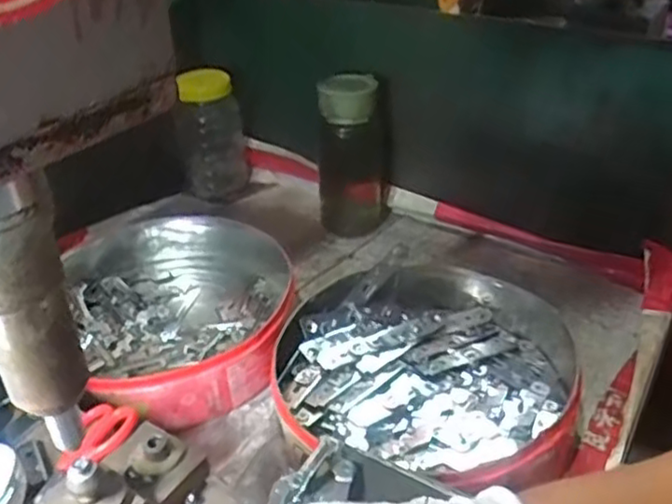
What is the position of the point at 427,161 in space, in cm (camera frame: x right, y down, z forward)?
(12.3, -12.0, 90.3)

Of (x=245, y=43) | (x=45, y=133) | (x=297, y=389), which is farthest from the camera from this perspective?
(x=245, y=43)

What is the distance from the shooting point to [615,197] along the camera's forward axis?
0.862 meters

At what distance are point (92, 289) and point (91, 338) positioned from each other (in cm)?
7.7

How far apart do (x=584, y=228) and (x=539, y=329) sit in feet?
1.214

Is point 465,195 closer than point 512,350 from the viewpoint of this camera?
No

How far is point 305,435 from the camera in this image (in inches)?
18.91

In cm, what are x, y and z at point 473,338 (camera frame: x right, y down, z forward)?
(12.9, 8.1, 63.2)

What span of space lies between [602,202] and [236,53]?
0.626 metres

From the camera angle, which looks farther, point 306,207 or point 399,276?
point 306,207

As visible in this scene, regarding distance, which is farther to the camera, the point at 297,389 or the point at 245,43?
the point at 245,43

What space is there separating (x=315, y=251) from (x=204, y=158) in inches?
8.13

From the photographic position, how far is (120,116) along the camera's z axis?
22.8 cm

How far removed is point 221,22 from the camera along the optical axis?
3.620 ft

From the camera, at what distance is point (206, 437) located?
0.561 metres

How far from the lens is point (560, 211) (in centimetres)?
91.8

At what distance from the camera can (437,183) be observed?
3.112 ft

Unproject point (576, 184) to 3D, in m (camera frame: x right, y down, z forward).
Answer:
(0.304, -0.085, 0.855)

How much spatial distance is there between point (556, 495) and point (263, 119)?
988mm

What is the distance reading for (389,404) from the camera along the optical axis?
0.552 metres

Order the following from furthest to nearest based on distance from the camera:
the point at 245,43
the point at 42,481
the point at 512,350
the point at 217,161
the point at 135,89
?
the point at 245,43 → the point at 217,161 → the point at 512,350 → the point at 42,481 → the point at 135,89

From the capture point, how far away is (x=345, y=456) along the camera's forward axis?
0.429 metres

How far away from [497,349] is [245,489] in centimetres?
25.7
